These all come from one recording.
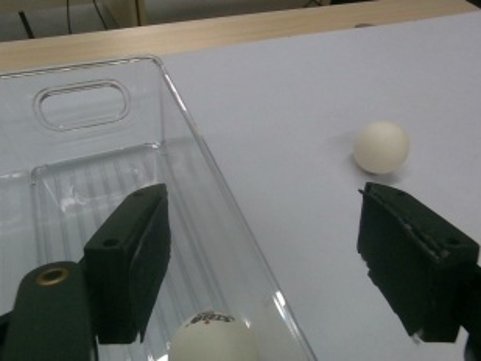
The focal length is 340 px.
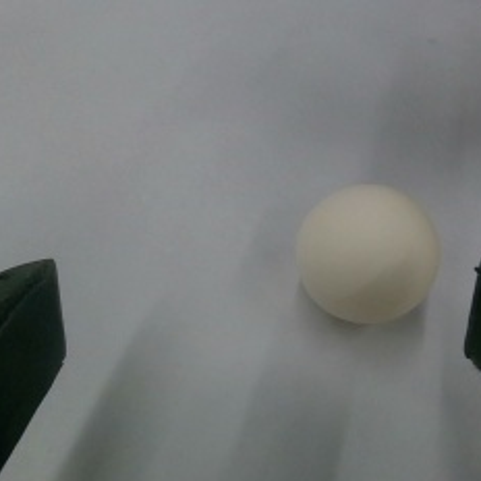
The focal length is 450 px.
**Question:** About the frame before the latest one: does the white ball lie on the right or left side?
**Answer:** right

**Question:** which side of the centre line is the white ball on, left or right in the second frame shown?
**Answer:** right

